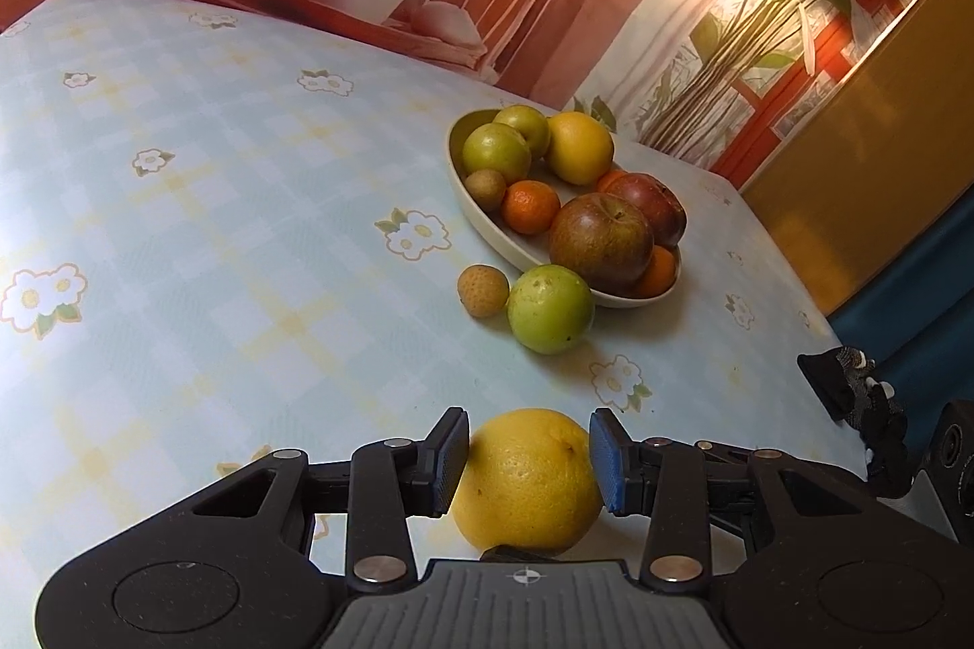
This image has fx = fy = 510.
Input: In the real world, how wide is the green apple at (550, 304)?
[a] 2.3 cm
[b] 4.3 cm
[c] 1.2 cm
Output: [b]
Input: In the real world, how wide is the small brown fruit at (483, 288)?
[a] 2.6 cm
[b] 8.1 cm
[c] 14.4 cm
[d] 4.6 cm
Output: [a]
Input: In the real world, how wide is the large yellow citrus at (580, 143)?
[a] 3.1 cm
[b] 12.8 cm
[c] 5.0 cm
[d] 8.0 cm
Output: [c]
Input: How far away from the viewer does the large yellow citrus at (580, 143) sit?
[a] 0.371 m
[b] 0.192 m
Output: [a]
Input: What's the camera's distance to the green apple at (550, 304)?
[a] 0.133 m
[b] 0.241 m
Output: [b]
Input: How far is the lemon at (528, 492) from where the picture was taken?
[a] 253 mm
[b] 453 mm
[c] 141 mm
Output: [c]
